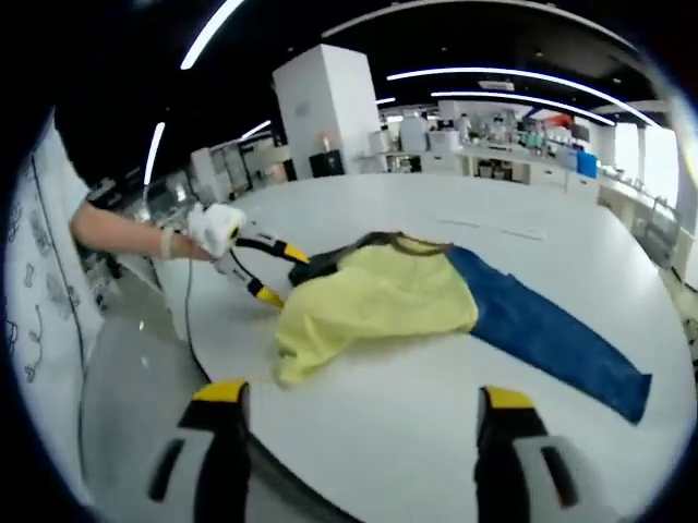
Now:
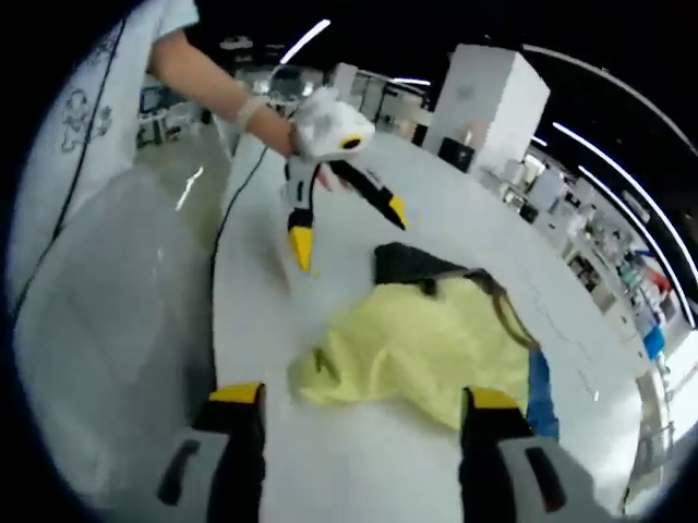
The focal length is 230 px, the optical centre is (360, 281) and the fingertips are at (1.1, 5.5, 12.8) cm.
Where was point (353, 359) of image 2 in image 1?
[301, 338]
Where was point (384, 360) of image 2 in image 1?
[314, 325]
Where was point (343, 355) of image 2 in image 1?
[292, 341]
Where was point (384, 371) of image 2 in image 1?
[321, 331]
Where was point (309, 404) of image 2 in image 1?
[295, 385]
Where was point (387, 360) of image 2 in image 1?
[318, 323]
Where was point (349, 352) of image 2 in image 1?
[295, 337]
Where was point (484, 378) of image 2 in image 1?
[413, 296]
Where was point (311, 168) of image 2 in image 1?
[229, 257]
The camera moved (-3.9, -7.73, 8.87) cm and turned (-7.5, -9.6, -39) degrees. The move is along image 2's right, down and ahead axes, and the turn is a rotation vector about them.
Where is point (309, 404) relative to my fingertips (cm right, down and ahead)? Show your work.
Same point in image 1: (295, 385)
Lens distortion: too large to triangulate
Depth by eye ≈ 17.5 cm
Right of the camera ≈ -4.4 cm
Down from the camera ≈ 10.8 cm
From the fingertips = (right, down, depth) - fingertips = (-4.4, 10.8, 17.5) - (1.1, 5.5, 12.8) = (-5.5, 5.3, 4.7) cm
Would closing now pinch that exact spot? no
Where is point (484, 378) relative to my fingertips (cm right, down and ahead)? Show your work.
Same point in image 1: (413, 296)
Lens distortion: too large to triangulate
Depth by eye ≈ 22.7 cm
Right of the camera ≈ 14.8 cm
Down from the camera ≈ 11.7 cm
From the fingertips = (right, down, depth) - fingertips = (14.8, 11.7, 22.7) - (1.1, 5.5, 12.8) = (13.7, 6.2, 9.9) cm
Would closing now pinch that exact spot? no
